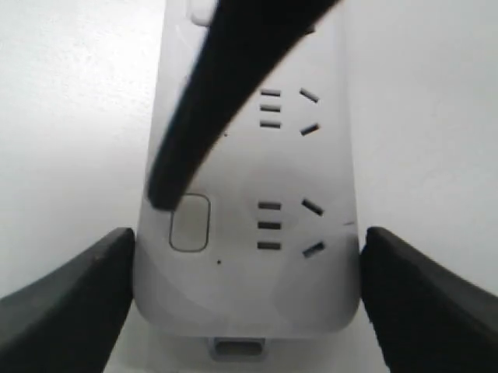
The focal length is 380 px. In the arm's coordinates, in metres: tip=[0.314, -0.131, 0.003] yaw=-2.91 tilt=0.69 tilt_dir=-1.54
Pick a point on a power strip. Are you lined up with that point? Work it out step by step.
Power strip: at (249, 280)
Going straight down, the gripper lands at: (252, 271)
Gap right in the picture ~ -0.002 m
Gap up in the picture ~ -0.004 m
Picture right, in the arm's axes = (cos(yaw), sin(yaw)) = (cos(-2.91), sin(-2.91)) = (-0.973, -0.230)
Picture up, in the arm's axes = (-sin(yaw), cos(yaw)) = (0.230, -0.973)
Move = gap right * picture right + gap up * picture up = -0.002 * (-0.973, -0.230) + (-0.004) * (0.230, -0.973) = (0.001, 0.004) m
Target = tip + move = (0.314, -0.131) + (0.001, 0.004) = (0.315, -0.127) m
Length of the move = sqrt(0.001**2 + 0.004**2) = 0.004 m
Lined up (within 0.02 m)? 0.004 < 0.02, so yes
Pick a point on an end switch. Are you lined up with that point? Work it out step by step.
End switch: at (188, 224)
Going straight down, the gripper lands at: (252, 271)
Gap right in the picture ~ -0.021 m
Gap up in the picture ~ 0.013 m
Picture right, in the arm's axes = (cos(yaw), sin(yaw)) = (cos(-2.91), sin(-2.91)) = (-0.973, -0.230)
Picture up, in the arm's axes = (-sin(yaw), cos(yaw)) = (0.230, -0.973)
Move = gap right * picture right + gap up * picture up = -0.021 * (-0.973, -0.230) + 0.013 * (0.230, -0.973) = (0.023, -0.008) m
Target = tip + move = (0.314, -0.131) + (0.023, -0.008) = (0.337, -0.139) m
Length of the move = sqrt(0.023**2 + (-0.008)**2) = 0.024 m
Lined up (within 0.02 m)? 0.024 >= 0.02, so no
